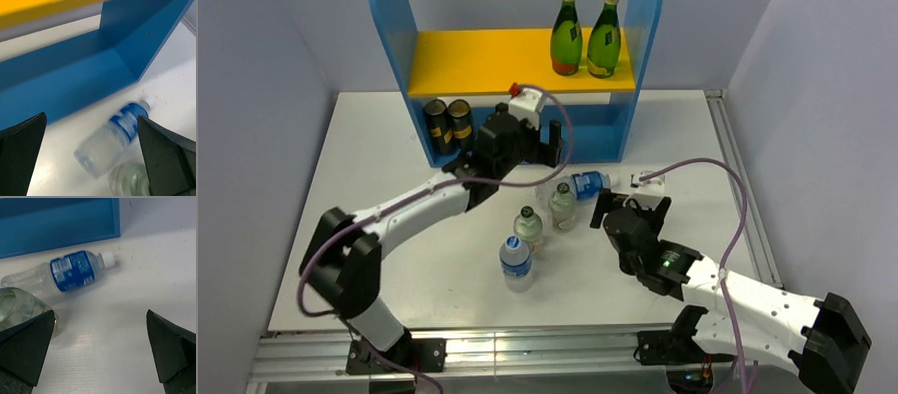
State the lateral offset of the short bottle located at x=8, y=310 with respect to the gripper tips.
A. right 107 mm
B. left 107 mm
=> B.
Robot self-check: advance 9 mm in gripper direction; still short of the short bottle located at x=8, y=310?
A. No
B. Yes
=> B.
